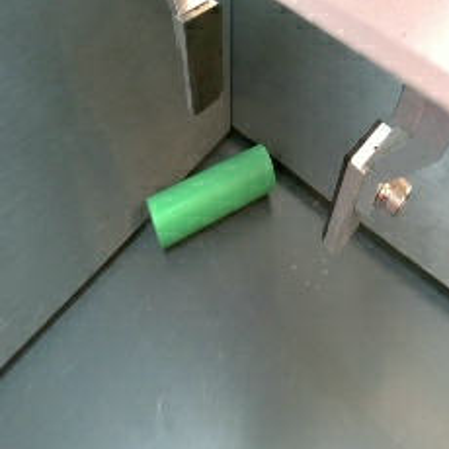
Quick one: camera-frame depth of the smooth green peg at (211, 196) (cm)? It's 23.7 cm away.
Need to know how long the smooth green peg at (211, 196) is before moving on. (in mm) around 100 mm
